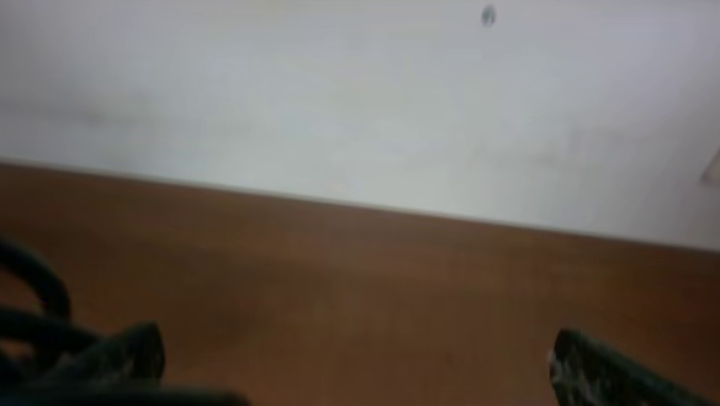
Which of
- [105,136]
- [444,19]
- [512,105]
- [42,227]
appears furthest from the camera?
[105,136]

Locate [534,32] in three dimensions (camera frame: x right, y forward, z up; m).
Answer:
(0.217, 0.493, 0.211)

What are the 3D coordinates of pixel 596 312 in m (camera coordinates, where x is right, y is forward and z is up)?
(0.331, 0.556, -0.154)

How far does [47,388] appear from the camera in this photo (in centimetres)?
6.3

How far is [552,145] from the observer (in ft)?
1.912

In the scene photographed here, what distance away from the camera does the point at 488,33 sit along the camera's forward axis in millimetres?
504

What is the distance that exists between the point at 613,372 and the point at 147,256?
2.236 ft

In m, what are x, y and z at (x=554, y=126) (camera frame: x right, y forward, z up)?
(0.275, 0.565, 0.108)

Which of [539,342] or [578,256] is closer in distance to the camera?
[539,342]

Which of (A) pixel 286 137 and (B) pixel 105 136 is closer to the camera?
(A) pixel 286 137

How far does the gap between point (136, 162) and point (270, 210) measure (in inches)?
11.27

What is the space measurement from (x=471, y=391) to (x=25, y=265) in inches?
26.76

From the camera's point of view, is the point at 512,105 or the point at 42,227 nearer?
the point at 512,105

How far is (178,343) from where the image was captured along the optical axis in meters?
0.518

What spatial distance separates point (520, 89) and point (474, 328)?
329mm

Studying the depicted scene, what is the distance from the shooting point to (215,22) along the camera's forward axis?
0.560m

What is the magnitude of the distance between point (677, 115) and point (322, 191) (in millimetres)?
535

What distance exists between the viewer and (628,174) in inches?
23.24

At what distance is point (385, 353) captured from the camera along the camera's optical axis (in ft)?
1.669

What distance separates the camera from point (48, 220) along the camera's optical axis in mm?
696

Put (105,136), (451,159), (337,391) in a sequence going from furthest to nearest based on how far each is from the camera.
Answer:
(105,136)
(451,159)
(337,391)

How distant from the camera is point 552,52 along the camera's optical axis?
1.653 feet

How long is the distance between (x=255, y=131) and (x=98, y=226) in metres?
0.321
